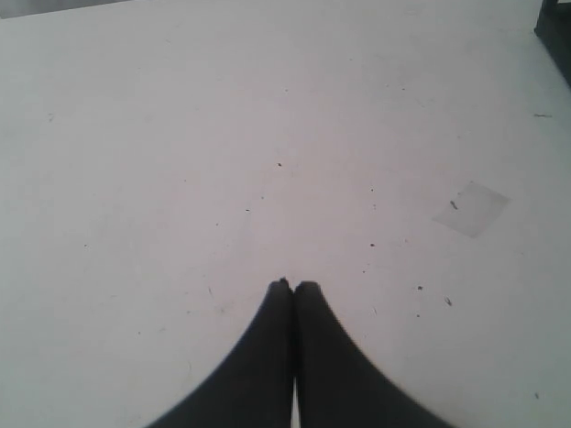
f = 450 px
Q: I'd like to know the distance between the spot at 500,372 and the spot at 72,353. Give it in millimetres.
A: 245 millimetres
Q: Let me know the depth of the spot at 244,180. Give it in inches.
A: 14.9 inches
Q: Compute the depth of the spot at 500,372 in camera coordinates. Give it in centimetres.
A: 24.5 centimetres
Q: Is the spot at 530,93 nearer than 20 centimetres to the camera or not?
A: Nope
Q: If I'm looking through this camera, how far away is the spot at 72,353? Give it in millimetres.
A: 281 millimetres
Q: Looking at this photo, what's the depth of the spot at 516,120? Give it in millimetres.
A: 395 millimetres
